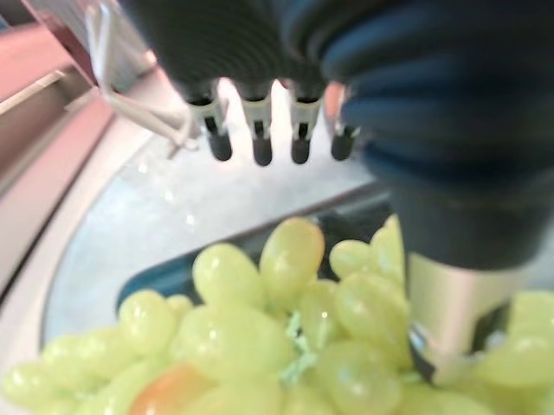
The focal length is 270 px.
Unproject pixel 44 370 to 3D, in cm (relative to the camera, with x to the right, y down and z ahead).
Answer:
(-9.9, 6.1, 11.1)

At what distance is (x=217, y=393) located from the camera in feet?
0.27

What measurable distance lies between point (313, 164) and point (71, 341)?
8.62 inches

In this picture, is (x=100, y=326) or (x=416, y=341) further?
(x=100, y=326)

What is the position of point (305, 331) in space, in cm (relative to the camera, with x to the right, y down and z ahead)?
(0.9, 4.3, 10.8)

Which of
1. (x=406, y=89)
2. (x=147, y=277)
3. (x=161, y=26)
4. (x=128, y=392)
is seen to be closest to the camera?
(x=406, y=89)

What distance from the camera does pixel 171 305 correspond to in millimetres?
117

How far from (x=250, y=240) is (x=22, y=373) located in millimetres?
124

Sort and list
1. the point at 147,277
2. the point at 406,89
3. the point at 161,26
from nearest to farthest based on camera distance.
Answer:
the point at 406,89, the point at 161,26, the point at 147,277

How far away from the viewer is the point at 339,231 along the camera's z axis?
0.631 feet

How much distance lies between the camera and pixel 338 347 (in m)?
0.10

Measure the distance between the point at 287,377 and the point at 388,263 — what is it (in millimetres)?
59

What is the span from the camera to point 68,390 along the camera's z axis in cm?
10.9

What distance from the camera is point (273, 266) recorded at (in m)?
0.12

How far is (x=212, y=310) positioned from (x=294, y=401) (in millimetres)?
40

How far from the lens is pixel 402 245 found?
67 mm

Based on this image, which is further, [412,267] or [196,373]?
[196,373]

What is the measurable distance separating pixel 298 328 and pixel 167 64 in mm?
106

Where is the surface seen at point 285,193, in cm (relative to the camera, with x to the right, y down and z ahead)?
(0.2, -2.8, 24.9)

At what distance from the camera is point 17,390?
10.9 centimetres

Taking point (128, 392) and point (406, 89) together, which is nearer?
point (406, 89)

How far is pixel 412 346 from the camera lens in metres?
0.08
